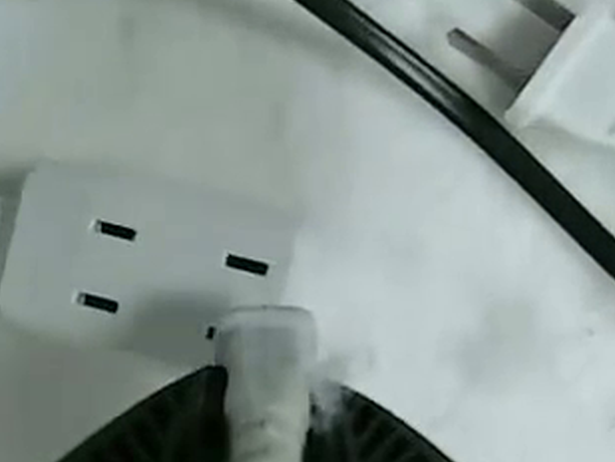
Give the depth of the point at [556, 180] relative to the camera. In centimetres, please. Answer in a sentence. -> The camera is separated from the point at [556, 180] by 15.3 centimetres.
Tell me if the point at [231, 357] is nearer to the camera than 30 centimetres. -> yes
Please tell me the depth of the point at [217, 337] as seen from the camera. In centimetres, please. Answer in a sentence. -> From where the picture was taken, the point at [217, 337] is about 14.2 centimetres away.
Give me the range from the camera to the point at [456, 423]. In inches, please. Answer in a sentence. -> Looking through the camera, the point at [456, 423] is about 6.2 inches away.
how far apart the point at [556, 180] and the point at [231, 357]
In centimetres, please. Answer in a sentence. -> The real-world distance between the point at [556, 180] and the point at [231, 357] is approximately 6.3 centimetres.
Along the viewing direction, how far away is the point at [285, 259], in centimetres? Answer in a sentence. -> The point at [285, 259] has a depth from the camera of 15.9 centimetres.
